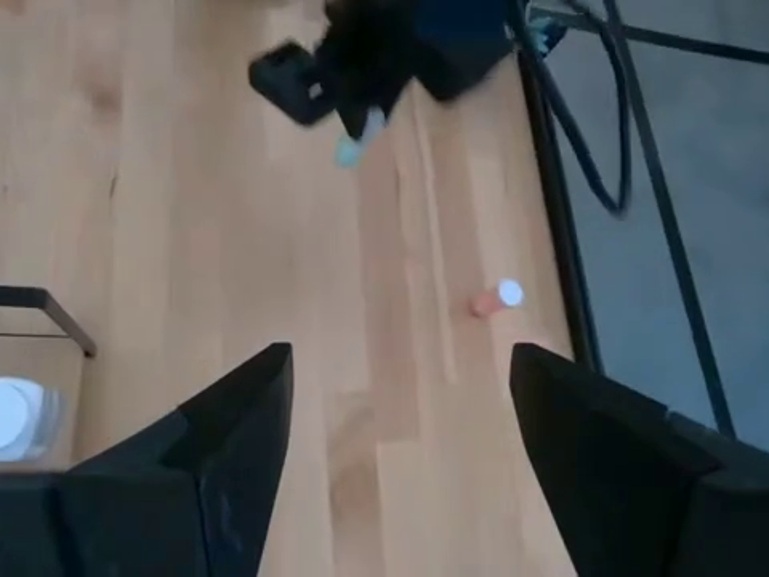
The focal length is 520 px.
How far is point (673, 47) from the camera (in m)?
2.25
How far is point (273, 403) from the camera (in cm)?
9.3
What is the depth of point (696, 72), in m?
2.24
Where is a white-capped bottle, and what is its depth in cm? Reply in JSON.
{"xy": [5, 414], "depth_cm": 29.9}
